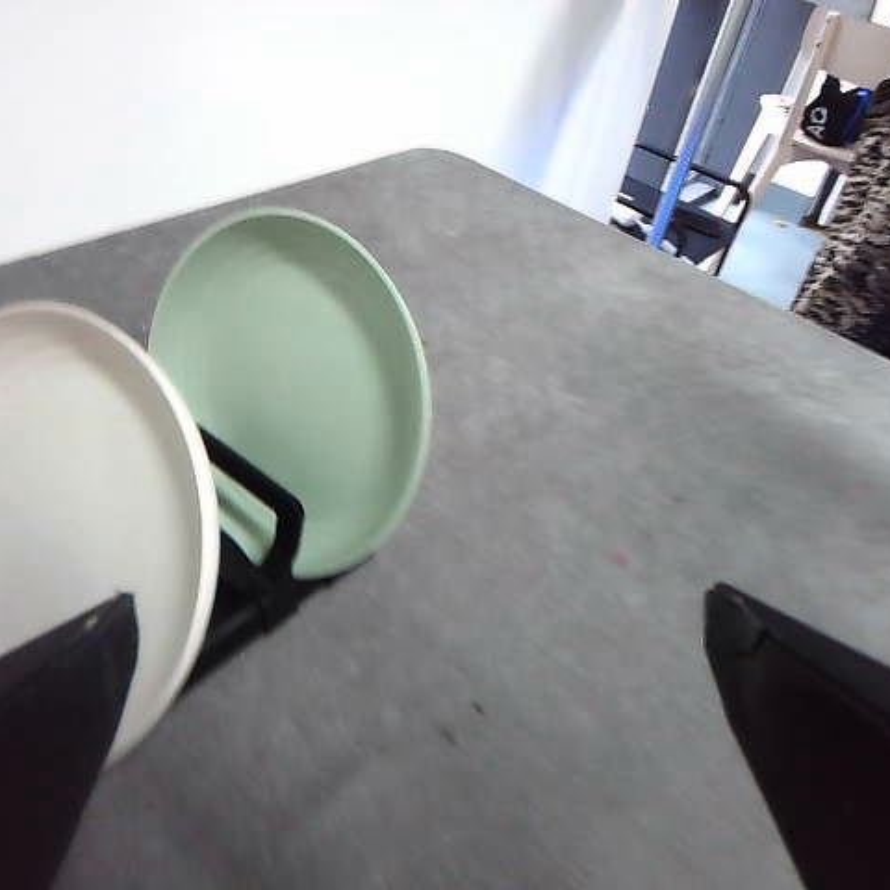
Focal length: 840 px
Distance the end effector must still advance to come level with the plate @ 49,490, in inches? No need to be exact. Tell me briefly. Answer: The plate @ 49,490: 11 inches.
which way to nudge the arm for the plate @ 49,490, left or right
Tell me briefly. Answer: Left, that's it.
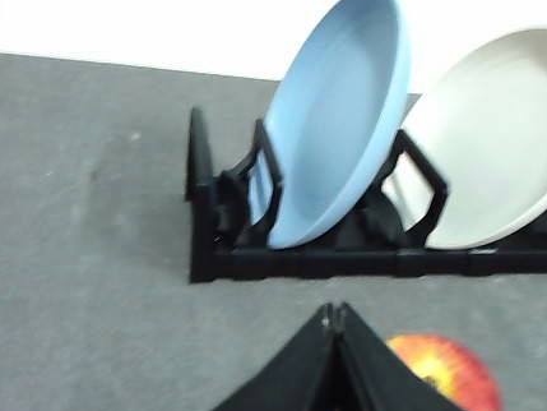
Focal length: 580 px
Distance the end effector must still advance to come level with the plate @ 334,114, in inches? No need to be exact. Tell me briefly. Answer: The plate @ 334,114: 13 inches.
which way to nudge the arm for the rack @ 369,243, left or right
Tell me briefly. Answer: Right, that's it.
